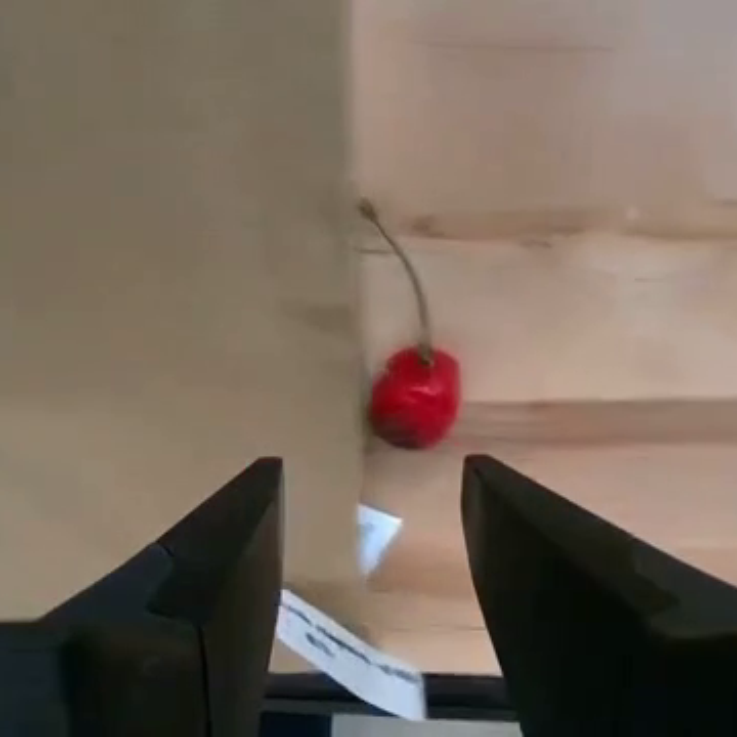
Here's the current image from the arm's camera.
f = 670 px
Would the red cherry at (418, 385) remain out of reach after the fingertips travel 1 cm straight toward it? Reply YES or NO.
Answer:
YES
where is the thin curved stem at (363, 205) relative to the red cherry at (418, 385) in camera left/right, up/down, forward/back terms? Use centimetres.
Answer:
1.2 left / 3.6 up / 0.3 back
